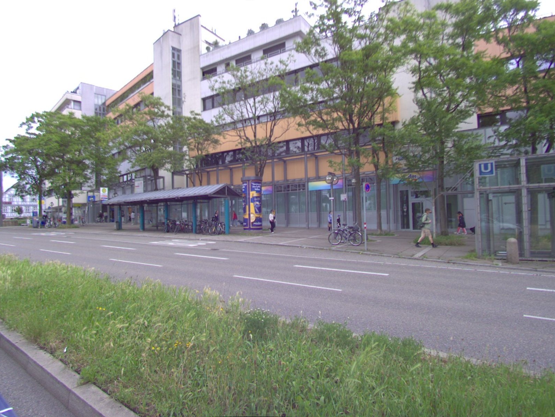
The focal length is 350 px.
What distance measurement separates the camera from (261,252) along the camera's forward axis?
16.6 m

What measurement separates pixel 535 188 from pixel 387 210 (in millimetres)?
12125

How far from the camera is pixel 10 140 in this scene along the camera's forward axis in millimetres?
37384

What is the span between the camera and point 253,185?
25.1 meters

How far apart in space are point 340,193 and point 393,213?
463 cm

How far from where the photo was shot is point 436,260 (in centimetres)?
1299

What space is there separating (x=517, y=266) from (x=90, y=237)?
26863 mm

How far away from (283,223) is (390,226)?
35.8ft

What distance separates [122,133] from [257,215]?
20853 millimetres

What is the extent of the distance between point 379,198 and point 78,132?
1345 inches

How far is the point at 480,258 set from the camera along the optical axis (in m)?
12.9

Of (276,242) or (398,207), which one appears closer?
(276,242)

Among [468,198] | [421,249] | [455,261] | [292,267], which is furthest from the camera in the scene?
[468,198]

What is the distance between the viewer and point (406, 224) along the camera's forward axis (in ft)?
101

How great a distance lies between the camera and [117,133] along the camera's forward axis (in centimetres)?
3217

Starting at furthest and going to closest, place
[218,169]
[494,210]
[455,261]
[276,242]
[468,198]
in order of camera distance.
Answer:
[218,169]
[468,198]
[276,242]
[494,210]
[455,261]

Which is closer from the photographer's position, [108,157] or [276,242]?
[276,242]

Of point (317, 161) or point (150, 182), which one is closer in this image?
point (317, 161)

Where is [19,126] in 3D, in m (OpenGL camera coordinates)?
(-27.35, 8.48, -34.78)

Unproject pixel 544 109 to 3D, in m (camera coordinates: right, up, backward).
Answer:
(10.30, 3.73, -14.22)

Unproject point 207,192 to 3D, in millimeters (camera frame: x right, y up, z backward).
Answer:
(-5138, 1138, -24879)

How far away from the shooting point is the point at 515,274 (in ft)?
34.1

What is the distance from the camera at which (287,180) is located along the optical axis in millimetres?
33687
